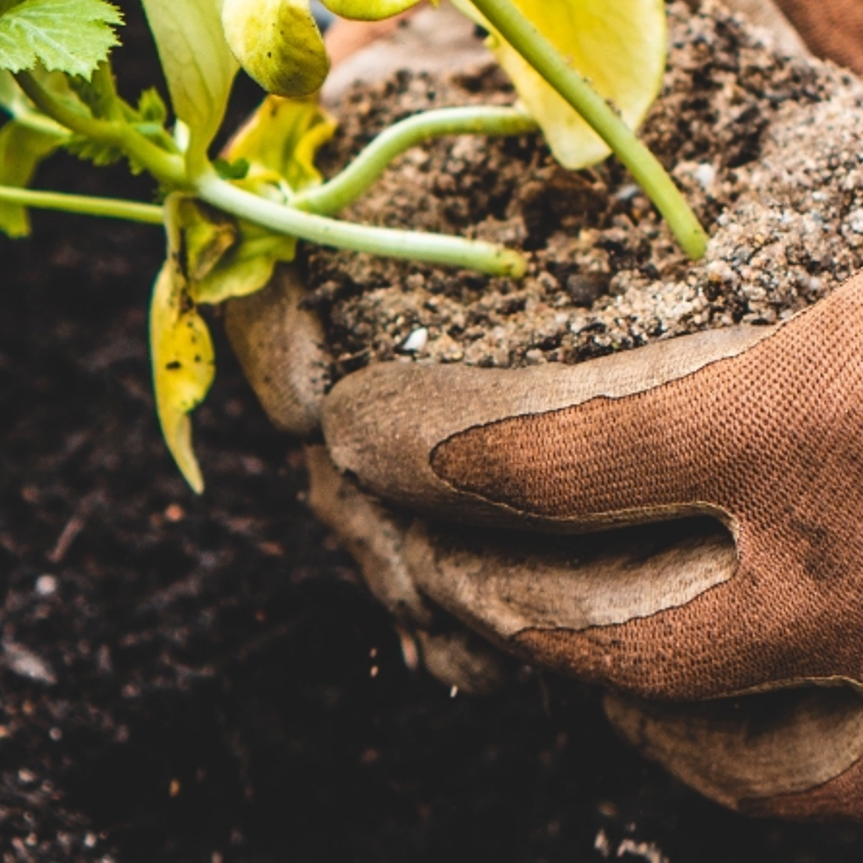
1. Could you check which is nearer to the camera, the spot at pixel x=291, y=59 or the plant stem at x=267, y=208?
The spot at pixel x=291, y=59.
2. Not the pixel distance, the real one: how far is the plant stem at x=267, y=208 from the spot at pixel x=571, y=614? Roughly is fine.
102 mm.
3. How far would I have to move to get from the spot at pixel x=291, y=59 to the spot at pixel x=157, y=691 in a straight line? Roughly is fine.
175 mm.
4. The spot at pixel x=571, y=614 further away than the spot at pixel x=157, y=691? (Y/N)
N.
5. What's the camera depth reading for the spot at pixel x=600, y=399? Roughly is fine.
236 mm.
